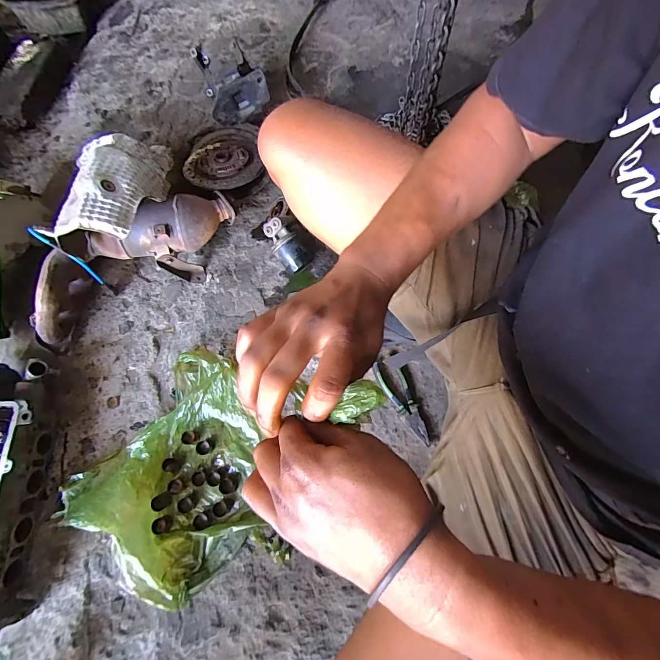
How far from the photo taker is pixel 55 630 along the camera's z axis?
1.996ft

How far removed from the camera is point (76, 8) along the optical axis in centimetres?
101.9

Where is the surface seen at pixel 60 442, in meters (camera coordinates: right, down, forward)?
(-0.530, 0.222, 0.686)

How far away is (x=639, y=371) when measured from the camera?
0.247 meters

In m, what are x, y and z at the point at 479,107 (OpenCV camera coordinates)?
(0.135, -0.200, 0.314)

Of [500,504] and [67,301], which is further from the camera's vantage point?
[67,301]

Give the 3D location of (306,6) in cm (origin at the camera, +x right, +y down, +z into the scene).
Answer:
(-7.3, -100.4, 108.2)

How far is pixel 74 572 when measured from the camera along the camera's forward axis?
644mm

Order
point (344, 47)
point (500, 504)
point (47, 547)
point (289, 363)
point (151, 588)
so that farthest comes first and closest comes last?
point (344, 47) → point (47, 547) → point (151, 588) → point (500, 504) → point (289, 363)

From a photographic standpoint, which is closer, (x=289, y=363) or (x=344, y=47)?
(x=289, y=363)

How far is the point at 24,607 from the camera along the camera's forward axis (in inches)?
23.11

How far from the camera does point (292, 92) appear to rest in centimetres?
93.4

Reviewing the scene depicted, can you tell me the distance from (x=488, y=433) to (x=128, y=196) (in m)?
0.684

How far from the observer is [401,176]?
402 mm

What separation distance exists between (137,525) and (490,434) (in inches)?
25.03

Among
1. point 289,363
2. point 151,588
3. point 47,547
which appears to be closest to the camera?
point 289,363

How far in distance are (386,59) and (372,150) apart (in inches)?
32.09

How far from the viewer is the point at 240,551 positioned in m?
0.637

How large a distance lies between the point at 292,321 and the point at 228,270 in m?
0.623

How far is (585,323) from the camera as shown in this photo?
0.279 m

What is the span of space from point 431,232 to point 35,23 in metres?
1.464

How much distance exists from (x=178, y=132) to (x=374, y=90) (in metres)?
0.540

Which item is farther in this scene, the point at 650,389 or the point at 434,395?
the point at 434,395
